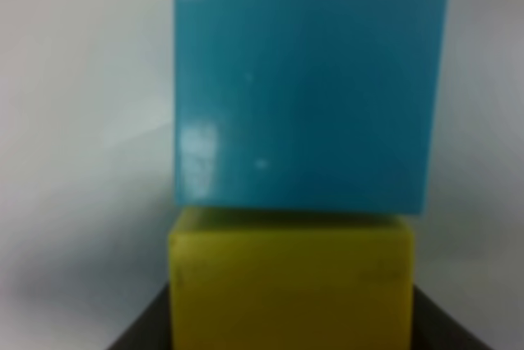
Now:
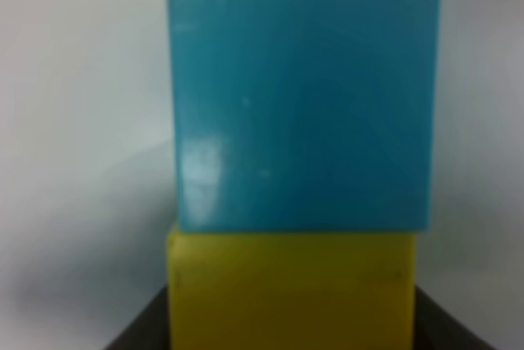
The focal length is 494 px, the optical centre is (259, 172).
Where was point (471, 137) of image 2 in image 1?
[468, 126]
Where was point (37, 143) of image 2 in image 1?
[32, 126]
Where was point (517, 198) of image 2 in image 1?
[513, 187]
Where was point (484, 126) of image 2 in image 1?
[481, 115]
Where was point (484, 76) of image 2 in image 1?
[482, 65]
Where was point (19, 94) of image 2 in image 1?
[14, 75]
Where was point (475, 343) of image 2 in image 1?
on the gripper
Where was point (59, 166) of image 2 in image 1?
[54, 150]
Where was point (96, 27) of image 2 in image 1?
[93, 9]
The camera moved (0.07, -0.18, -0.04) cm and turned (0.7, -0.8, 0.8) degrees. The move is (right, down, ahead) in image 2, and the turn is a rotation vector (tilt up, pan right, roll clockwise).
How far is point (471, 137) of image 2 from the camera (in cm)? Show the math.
Same point in image 1: (468, 126)
Lens distortion: small
With the camera's turn undone = (468, 126) rotated by (-0.7, 0.8, -0.8) degrees = (475, 129)
Parallax in y = 129 − 137 = -8 px, too small to triangulate
Depth ≈ 11.7 cm
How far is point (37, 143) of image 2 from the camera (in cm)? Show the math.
Same point in image 1: (32, 126)
Lens distortion: small
With the camera's turn undone = (32, 126) rotated by (-0.7, 0.8, -0.8) degrees = (40, 135)
Parallax in y = 135 − 143 = -8 px, too small to triangulate
Depth ≈ 12.0 cm
